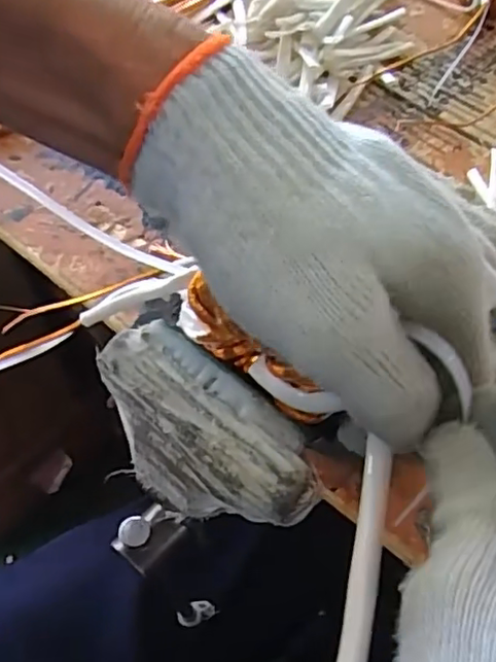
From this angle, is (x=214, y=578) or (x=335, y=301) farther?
(x=214, y=578)

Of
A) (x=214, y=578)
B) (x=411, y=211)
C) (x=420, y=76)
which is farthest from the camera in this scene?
(x=420, y=76)

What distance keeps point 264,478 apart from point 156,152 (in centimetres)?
11.7

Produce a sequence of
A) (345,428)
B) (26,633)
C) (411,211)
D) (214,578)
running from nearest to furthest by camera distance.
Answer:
(411,211), (345,428), (26,633), (214,578)

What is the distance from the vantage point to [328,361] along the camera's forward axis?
17.7 centimetres

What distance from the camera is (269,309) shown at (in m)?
0.17

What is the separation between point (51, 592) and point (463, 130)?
50.9cm

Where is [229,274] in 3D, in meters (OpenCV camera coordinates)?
(-0.004, -0.015, 0.180)

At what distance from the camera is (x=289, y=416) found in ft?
0.79

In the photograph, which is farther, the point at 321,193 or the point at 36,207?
the point at 36,207

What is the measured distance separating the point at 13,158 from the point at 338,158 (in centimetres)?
41.6

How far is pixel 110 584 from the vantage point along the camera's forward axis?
1.571ft

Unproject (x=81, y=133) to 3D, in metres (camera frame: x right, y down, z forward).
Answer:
(-0.050, -0.059, 0.209)

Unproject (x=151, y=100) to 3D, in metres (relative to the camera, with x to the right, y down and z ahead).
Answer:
(-0.024, -0.059, 0.178)

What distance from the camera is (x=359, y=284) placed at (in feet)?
0.56

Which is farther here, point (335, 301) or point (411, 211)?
point (411, 211)

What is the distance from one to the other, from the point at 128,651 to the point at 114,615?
0.095 feet

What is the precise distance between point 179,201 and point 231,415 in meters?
0.09

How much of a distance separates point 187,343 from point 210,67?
4.43 inches

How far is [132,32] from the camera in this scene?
0.18m

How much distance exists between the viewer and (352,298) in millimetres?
170

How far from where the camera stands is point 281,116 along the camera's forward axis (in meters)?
0.19

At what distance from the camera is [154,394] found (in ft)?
0.85
